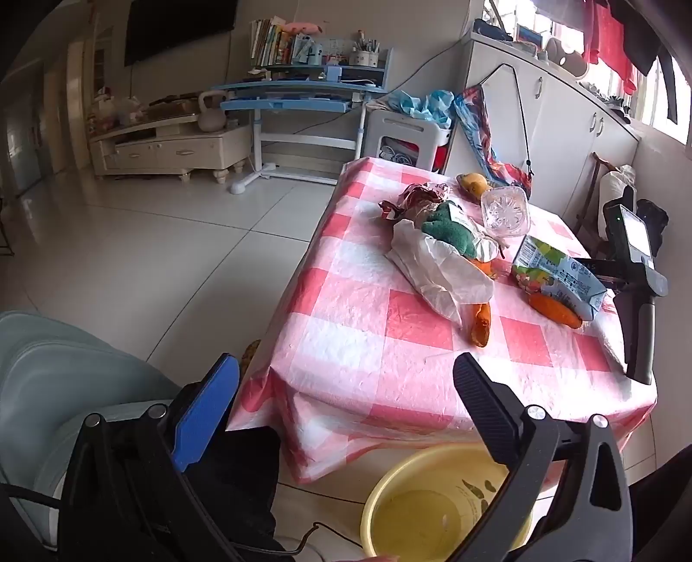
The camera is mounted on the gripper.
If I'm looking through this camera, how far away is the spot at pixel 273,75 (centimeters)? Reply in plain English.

The depth of the spot at pixel 273,75 is 112.2 cm.

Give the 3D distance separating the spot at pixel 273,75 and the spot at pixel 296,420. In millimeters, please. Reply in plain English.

Between the spot at pixel 273,75 and the spot at pixel 296,420, the distance is 1605 mm.

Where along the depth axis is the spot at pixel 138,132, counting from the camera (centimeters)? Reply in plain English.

The estimated depth of the spot at pixel 138,132 from the camera is 121.9 cm.

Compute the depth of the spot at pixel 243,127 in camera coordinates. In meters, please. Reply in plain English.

The spot at pixel 243,127 appears at a camera distance of 1.246 m.

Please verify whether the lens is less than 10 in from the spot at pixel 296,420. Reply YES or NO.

YES

